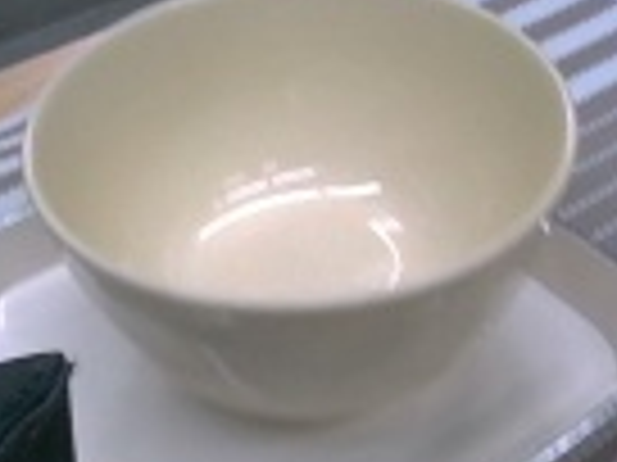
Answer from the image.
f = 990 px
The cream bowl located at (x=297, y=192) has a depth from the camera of 28.0 centimetres.
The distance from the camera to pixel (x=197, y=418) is 24.1 centimetres.
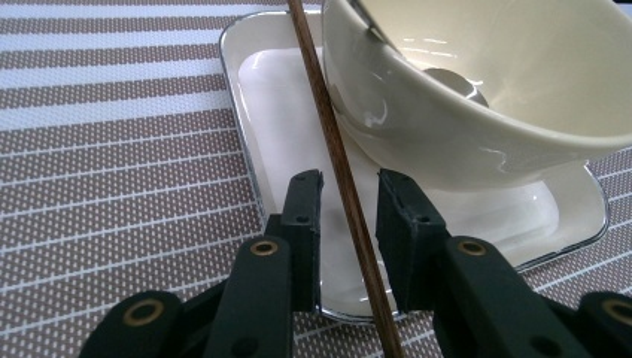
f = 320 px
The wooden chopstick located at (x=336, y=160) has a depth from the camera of 11.8 centimetres.
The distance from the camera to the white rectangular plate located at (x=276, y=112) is 15.1 centimetres.
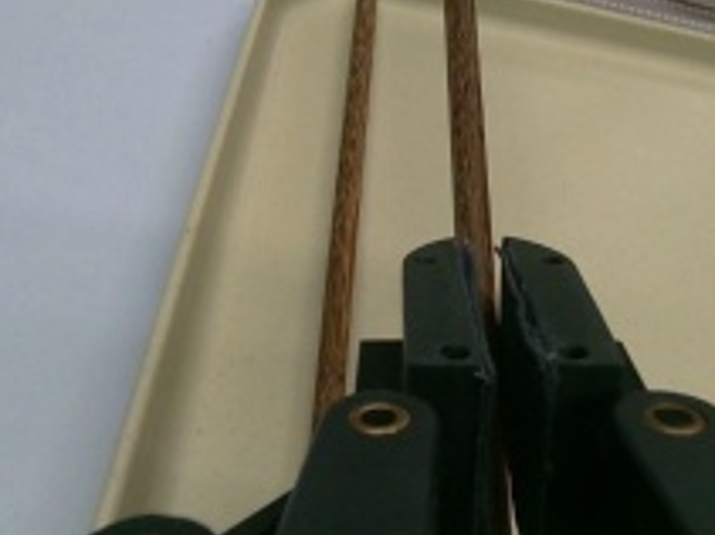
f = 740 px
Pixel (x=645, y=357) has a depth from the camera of 17.2 centimetres.
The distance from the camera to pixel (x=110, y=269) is 16.3 centimetres.
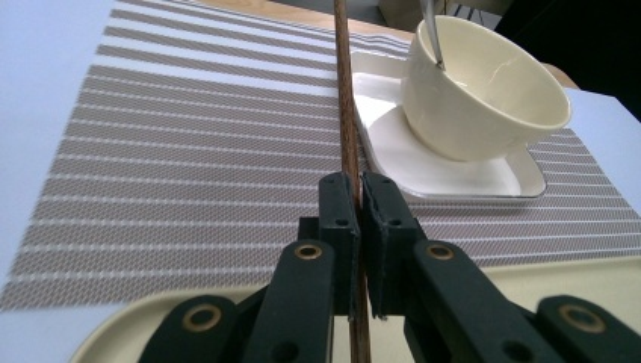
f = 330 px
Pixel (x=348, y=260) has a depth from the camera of 7.6 centimetres.
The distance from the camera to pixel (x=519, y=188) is 26.0 centimetres.
